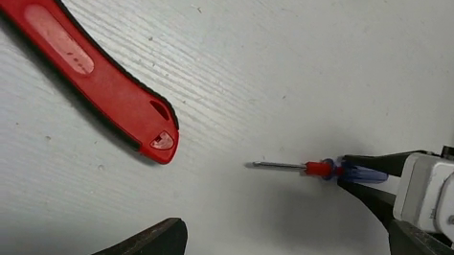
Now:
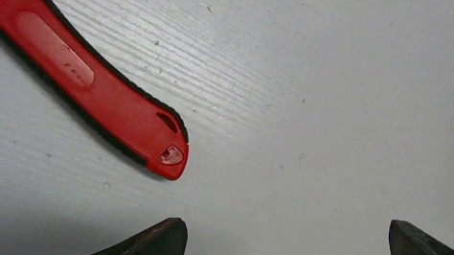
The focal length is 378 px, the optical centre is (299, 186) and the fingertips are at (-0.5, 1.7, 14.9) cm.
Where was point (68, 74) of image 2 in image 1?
[71, 63]
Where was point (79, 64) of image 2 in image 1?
[81, 54]
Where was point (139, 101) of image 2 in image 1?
[134, 89]
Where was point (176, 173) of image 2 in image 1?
[167, 158]
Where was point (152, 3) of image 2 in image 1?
[148, 2]
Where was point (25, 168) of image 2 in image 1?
[26, 148]
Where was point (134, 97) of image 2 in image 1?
[130, 85]
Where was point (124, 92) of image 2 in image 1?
[121, 81]
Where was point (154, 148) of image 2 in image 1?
[147, 133]
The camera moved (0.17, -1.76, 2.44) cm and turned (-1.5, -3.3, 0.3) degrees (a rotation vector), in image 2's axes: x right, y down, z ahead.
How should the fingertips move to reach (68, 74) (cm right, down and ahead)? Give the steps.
Match in image 1: (71, 63)
Lens distortion: small
Without the rotation = (71, 63) rotated by (1.5, 3.3, -0.3) degrees = (97, 57)
Shift in x = 97 − 68 = 29 px
Pixels from centre = 97 − 299 = -202 px
Depth = (focal length × move right − pixels from centre × move ahead) / shift = (378 × 0.17 − (-202) × 2.44) / 29 = (64.26 − (-492.88)) / 29 = 557.14 / 29 = 19.2 cm
Right of the camera ≈ -11.9 cm
Down from the camera ≈ -5.8 cm
From the fingertips = (right, down, depth) − fingertips = (-11.9, -5.8, 19.2) − (-0.5, 1.7, 14.9) = (-11.4, -7.5, 4.3) cm
Between the fingers? no
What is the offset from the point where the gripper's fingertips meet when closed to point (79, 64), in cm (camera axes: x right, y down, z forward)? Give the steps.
Match in image 1: (81, 54)
Lens distortion: small
Without the rotation = (81, 54) rotated by (1.5, 3.3, -0.3) degrees = (107, 48)
Shift in x = 107 − 79 = 28 px
Pixels from centre = 107 − 299 = -192 px
Depth = (focal length × move right − pixels from centre × move ahead) / shift = (378 × 0.17 − (-192) × 2.44) / 28 = (64.26 − (-468.48)) / 28 = 532.74 / 28 = 19.0 cm
Right of the camera ≈ -11.2 cm
Down from the camera ≈ -6.2 cm
From the fingertips = (right, down, depth) − fingertips = (-11.2, -6.2, 19.0) − (-0.5, 1.7, 14.9) = (-10.7, -7.9, 4.1) cm
Between the fingers? no
